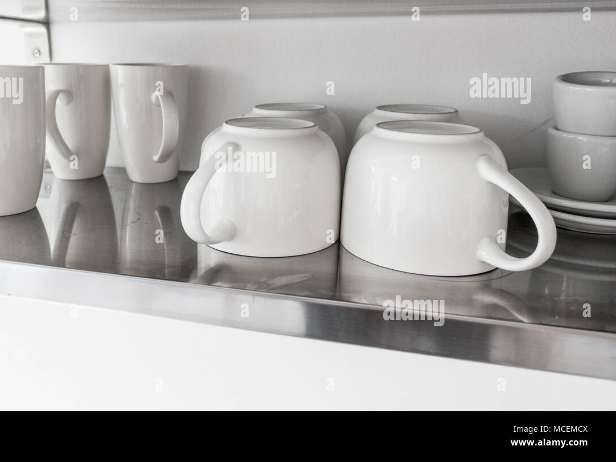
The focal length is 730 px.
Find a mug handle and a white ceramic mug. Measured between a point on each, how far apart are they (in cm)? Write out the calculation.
Mug handle: at (533, 211), depth ~ 44.2 cm
White ceramic mug: at (435, 201), depth ~ 46.6 cm
Gap across the image ~ 5.3 cm
Depth gap = 46.6 - 44.2 = 2.4 cm
Distance = sqrt(gap across the image**2 + depth gap**2) = sqrt(5.3**2 + 2.4**2) = 5.8 cm
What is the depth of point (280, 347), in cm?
52.1
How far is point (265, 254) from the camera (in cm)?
51.7
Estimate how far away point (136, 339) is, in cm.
54.1
